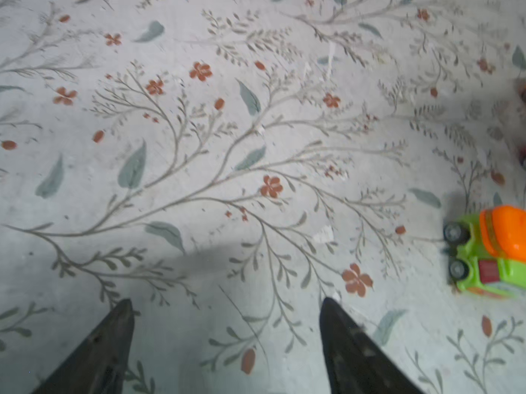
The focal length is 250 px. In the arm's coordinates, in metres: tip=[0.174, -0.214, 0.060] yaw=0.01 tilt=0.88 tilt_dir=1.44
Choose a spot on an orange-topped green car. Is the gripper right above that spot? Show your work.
Orange-topped green car: pixel (496, 238)
Where the gripper would land: (208, 306)
Error right in the image ~ 0.164 m
Error up in the image ~ 0.031 m
Image right, in the arm's axes = (cos(yaw), sin(yaw)) = (cos(0.01), sin(0.01)) = (1.000, 0.010)
Image up, in the arm's axes = (-sin(yaw), cos(yaw)) = (-0.010, 1.000)
Move = error right * image right + error up * image up = 0.164 * (1.000, 0.010) + 0.031 * (-0.010, 1.000) = (0.164, 0.033) m
Goal = tip + move = (0.174, -0.214) + (0.164, 0.033) = (0.338, -0.181) m
Distance to move = sqrt(0.164**2 + 0.033**2) = 0.167 m
Lined up (within 0.02 m)? 0.167 >= 0.02, so no
